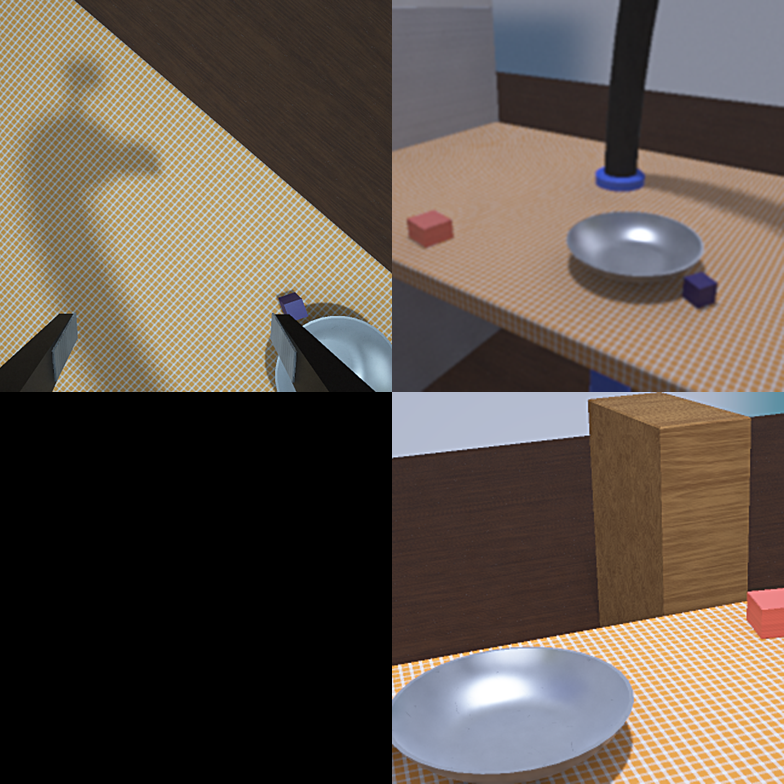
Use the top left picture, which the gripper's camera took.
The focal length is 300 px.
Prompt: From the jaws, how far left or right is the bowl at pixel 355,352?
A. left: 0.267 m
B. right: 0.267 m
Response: B.

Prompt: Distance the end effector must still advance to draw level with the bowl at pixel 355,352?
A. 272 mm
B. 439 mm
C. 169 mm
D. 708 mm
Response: A.

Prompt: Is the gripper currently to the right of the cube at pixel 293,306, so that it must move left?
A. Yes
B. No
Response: B.

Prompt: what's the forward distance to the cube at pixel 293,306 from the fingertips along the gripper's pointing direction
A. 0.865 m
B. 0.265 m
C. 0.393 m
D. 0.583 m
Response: B.

